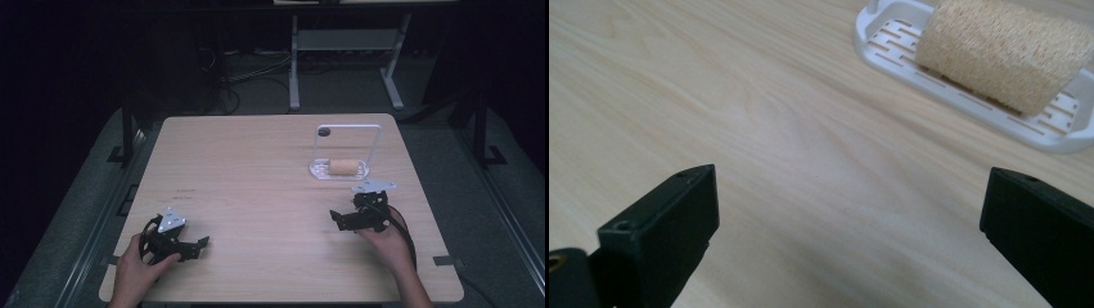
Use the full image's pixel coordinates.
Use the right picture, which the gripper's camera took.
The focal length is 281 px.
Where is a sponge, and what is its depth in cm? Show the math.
Pixel: (1006, 52)
Opposite edges: (933, 15), (1073, 77)
Apparent span = sqrt((1073 - 933)^2 + (77 - 15)^2) = 153 px
Actual span ≈ 7.6 cm
Depth = focal length * actual span / apparent span = 281 * 7.6 / 153 = 14.0 cm
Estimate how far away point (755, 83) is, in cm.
18.6
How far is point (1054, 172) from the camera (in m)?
0.155
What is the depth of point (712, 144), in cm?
16.2
